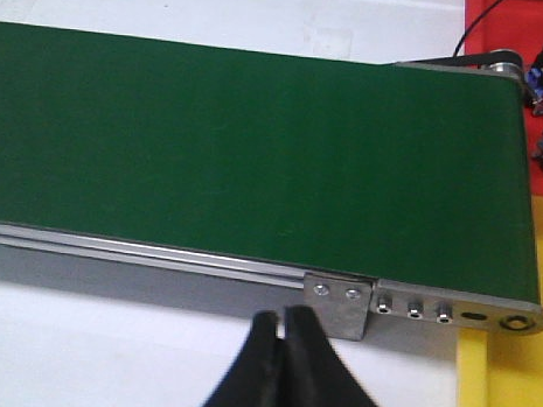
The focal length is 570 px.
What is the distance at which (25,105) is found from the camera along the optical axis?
0.34 metres

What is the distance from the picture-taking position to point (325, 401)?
80 millimetres

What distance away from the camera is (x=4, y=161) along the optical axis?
1.047 feet

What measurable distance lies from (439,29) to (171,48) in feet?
0.79

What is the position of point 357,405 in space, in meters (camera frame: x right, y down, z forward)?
(0.012, 0.027, 0.079)

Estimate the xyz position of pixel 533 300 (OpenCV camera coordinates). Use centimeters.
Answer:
(12.0, 4.5, 26.5)

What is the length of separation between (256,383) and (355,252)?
0.20 meters

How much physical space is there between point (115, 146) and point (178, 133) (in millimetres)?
36

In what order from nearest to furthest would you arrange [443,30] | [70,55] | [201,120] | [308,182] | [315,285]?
[315,285]
[308,182]
[201,120]
[70,55]
[443,30]

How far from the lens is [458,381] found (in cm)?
28.8

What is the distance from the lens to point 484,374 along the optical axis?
288 mm

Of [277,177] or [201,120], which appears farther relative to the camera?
[201,120]

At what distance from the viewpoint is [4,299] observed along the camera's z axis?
350 millimetres

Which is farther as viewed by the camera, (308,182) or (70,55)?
(70,55)

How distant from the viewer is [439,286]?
0.887 ft

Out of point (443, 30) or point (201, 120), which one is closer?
point (201, 120)

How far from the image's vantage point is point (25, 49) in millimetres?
371

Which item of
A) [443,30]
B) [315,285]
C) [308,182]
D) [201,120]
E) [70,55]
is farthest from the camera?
[443,30]

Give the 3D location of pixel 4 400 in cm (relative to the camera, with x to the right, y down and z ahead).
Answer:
(-14.4, 10.6, 31.5)

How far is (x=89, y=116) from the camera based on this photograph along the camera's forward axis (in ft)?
1.10

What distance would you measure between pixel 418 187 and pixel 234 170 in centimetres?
9.9

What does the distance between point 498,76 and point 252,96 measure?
15.0 cm

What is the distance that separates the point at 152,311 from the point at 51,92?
14.5cm
